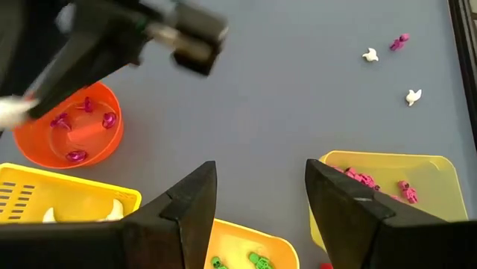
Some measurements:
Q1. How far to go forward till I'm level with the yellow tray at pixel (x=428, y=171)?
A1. The along-axis distance from the fingertips to the yellow tray at pixel (x=428, y=171) works out to 207mm.

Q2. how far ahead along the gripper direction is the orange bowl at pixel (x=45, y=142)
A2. The approach-axis offset between the TCP and the orange bowl at pixel (x=45, y=142) is 190mm.

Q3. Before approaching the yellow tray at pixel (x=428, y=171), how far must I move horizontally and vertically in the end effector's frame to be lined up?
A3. In the end effector's frame, pointing the fingers straight at the yellow tray at pixel (x=428, y=171) calls for a shift of 262mm right and 115mm down.

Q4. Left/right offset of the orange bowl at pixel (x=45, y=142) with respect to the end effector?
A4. In the left-right direction, the orange bowl at pixel (x=45, y=142) is displaced from the claw by 260mm left.

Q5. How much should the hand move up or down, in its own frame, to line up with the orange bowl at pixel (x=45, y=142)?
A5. For the arm to point straight at the orange bowl at pixel (x=45, y=142), its up/down shift in the gripper frame is 63mm down.

